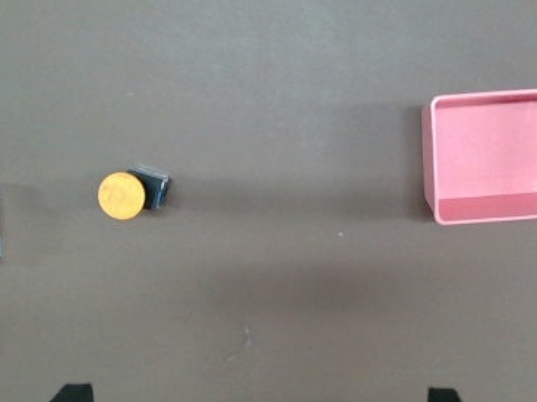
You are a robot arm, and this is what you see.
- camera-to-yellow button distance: 458 millimetres
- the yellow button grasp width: 39 millimetres
